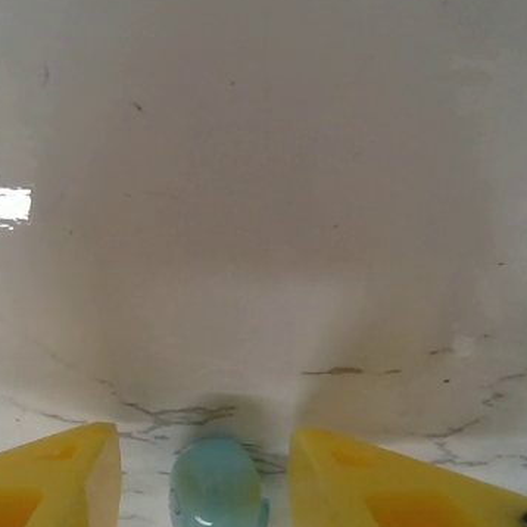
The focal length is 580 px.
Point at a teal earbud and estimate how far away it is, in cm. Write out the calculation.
Pixel: (217, 504)
Endpoints: (170, 512), (259, 482)
Apparent size = √((259 - 170)² + (512 - 482)²) = 94 px
Actual size ≈ 1.5 cm
Depth = focal length · actual size / apparent size = 580 · 1.5 / 94 = 9.3 cm
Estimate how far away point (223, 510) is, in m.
0.089
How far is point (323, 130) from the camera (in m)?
0.065
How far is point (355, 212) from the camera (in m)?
0.070
